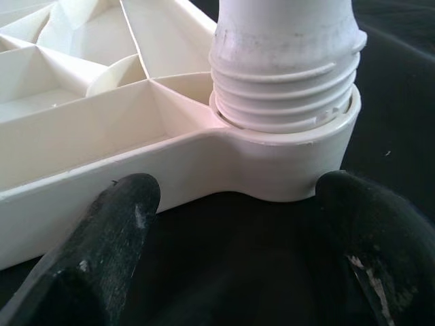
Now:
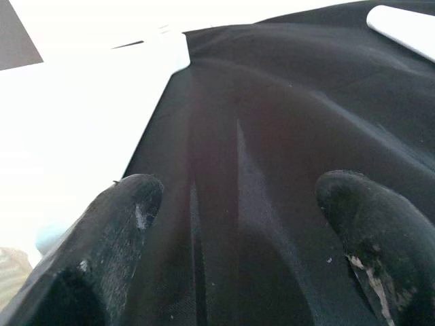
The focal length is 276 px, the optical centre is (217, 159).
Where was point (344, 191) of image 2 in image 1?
on the gripper
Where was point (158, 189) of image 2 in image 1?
on the gripper
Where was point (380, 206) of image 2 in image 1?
on the gripper
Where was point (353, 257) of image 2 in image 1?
on the gripper
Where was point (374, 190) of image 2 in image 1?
on the gripper
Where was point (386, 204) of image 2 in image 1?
on the gripper
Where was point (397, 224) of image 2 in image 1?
on the gripper
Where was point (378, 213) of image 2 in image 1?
on the gripper
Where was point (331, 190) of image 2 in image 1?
on the gripper
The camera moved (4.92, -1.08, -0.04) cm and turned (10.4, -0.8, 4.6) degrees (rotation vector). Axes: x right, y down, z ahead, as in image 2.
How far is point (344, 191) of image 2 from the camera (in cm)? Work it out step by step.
Match in image 1: it moves with the camera, so can't triangulate
Depth ~ 8.6 cm
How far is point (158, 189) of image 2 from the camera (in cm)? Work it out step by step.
Match in image 1: it moves with the camera, so can't triangulate
Depth ~ 10.4 cm
